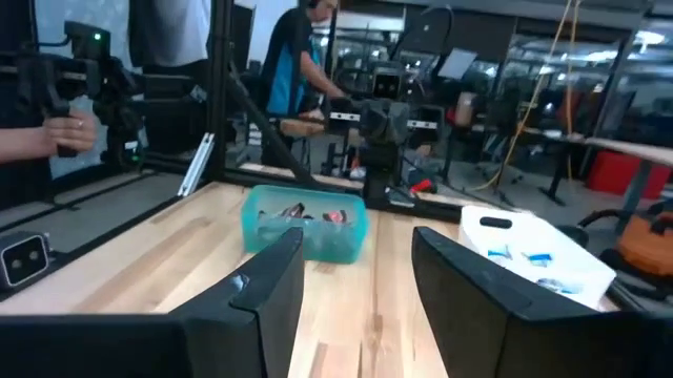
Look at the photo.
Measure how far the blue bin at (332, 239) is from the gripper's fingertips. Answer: 37.6cm
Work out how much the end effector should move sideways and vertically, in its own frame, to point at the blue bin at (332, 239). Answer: left by 1.4cm; down by 18.2cm
